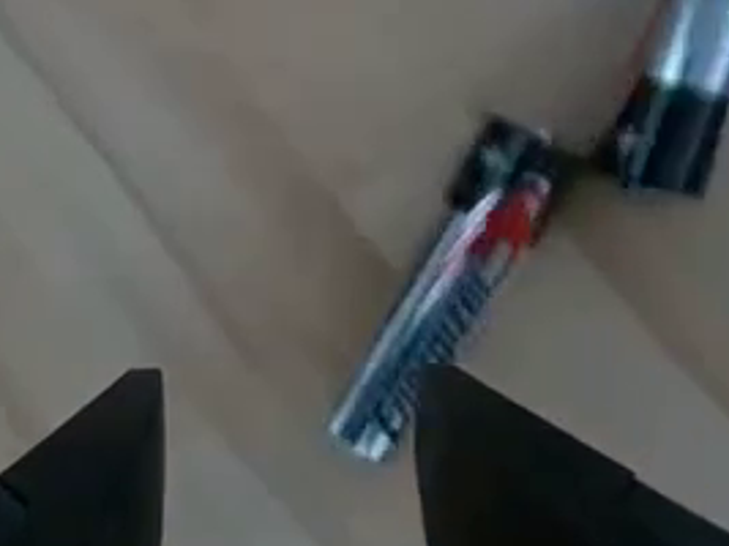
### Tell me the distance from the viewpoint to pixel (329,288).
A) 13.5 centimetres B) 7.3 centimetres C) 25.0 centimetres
A)

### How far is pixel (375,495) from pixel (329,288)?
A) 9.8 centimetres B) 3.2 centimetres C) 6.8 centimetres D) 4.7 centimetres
B)

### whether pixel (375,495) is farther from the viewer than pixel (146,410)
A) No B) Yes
B)

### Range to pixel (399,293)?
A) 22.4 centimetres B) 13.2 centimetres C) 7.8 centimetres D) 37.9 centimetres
B)

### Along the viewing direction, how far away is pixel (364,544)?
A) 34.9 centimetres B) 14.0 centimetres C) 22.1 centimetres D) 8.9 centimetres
B)

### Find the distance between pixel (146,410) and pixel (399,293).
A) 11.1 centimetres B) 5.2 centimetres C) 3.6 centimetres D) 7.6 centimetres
B)

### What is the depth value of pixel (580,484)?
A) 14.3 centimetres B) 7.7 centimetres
B)

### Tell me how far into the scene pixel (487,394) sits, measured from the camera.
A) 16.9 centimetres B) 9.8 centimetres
B)

